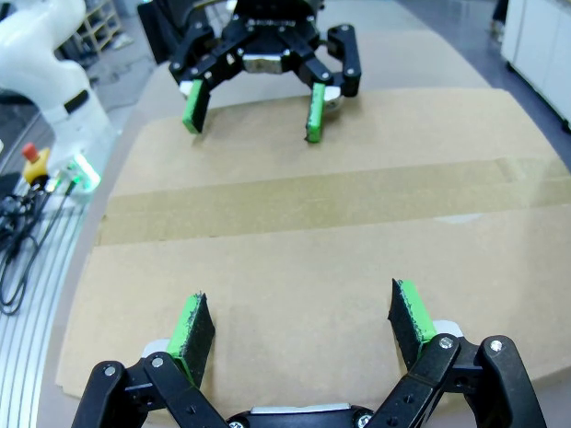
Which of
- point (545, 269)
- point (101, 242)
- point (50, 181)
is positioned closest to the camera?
point (545, 269)

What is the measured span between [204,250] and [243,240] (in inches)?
0.92

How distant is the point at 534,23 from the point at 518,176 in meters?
2.476

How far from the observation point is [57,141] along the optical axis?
534 millimetres

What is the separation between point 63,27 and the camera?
417 millimetres

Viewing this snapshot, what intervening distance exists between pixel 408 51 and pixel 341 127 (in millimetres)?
430

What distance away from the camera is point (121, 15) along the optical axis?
12.618 feet

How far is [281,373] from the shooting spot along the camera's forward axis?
134mm

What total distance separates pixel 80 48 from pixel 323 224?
13.558 ft

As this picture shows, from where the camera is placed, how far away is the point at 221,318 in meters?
0.155

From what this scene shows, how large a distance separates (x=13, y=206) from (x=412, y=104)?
30.85 inches

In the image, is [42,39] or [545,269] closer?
[545,269]

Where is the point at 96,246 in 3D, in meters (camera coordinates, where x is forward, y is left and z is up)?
(0.197, 0.125, -0.021)

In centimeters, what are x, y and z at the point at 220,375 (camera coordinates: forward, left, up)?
(13.8, 2.9, -7.3)

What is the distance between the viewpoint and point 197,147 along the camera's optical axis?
248mm

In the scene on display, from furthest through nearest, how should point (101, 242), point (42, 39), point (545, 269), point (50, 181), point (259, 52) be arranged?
point (50, 181), point (42, 39), point (259, 52), point (101, 242), point (545, 269)

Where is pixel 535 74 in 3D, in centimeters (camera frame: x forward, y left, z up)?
(181.9, -183.3, 103.6)

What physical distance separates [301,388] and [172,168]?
0.577ft

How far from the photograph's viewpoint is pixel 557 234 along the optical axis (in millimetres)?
150

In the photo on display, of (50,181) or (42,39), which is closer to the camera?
(42,39)

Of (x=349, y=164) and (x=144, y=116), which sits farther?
(x=144, y=116)

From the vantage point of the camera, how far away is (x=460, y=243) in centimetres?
15.9

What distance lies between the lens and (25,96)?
1.393 ft
